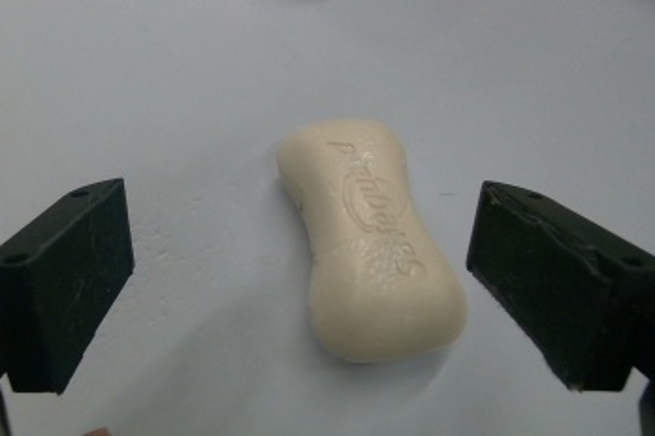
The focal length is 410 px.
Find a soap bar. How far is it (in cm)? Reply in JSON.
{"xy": [386, 295], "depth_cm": 12.1}
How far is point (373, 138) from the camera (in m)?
0.152
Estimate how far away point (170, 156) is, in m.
0.181
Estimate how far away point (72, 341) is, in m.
0.076
